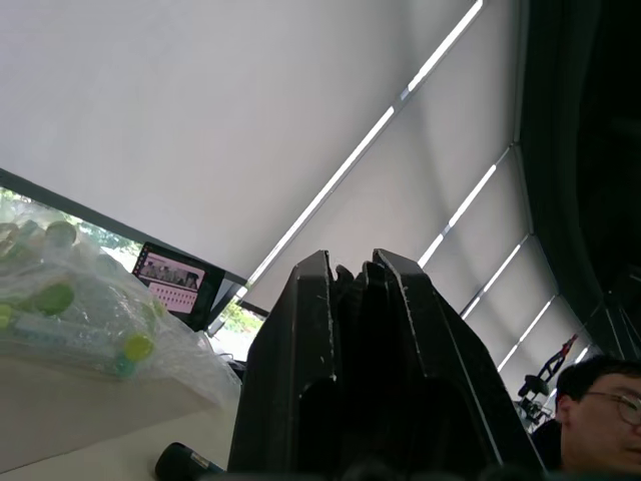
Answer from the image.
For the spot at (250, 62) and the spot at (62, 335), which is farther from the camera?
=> the spot at (250, 62)
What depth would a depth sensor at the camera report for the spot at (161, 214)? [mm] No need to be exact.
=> 1038 mm
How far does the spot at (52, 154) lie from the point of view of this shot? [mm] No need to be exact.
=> 754 mm
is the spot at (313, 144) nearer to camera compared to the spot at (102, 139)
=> no
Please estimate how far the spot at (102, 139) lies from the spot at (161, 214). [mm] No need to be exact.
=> 259 mm
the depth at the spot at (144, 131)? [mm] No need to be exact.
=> 896 mm
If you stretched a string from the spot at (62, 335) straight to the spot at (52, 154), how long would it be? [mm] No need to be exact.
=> 507 mm
